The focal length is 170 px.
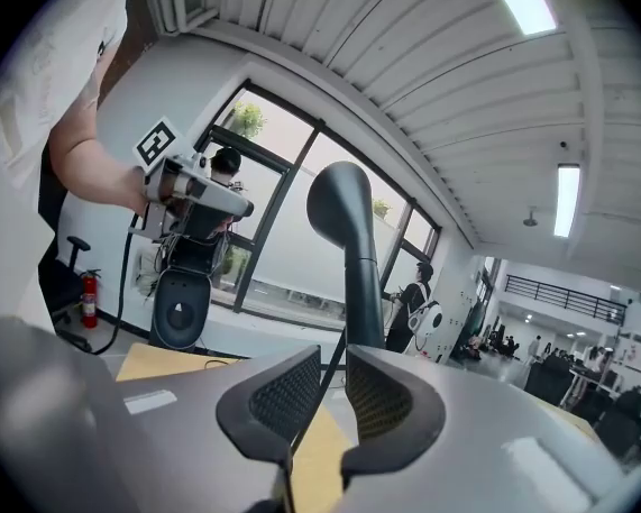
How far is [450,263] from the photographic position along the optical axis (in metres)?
2.47

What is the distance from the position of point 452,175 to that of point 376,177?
104.2 cm

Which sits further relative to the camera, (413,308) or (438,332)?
(438,332)

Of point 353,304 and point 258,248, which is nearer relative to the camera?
point 353,304

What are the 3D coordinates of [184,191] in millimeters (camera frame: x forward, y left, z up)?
(180, 174, 84)

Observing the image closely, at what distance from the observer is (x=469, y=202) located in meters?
2.00

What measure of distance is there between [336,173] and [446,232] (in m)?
3.13

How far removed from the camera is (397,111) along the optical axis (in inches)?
52.55

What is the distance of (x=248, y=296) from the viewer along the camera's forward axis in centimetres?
168.0

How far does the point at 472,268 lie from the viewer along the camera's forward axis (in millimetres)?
2944

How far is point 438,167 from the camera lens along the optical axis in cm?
177.8

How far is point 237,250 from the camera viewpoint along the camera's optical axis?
5.113 ft

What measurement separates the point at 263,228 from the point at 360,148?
4.821 ft

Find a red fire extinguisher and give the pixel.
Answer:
(88, 300)

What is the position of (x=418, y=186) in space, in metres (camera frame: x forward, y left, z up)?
(1.969, -1.287, 0.944)

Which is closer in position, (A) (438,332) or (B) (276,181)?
(B) (276,181)

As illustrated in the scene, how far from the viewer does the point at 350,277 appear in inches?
7.96

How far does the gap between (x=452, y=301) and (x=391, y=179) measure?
199.1cm
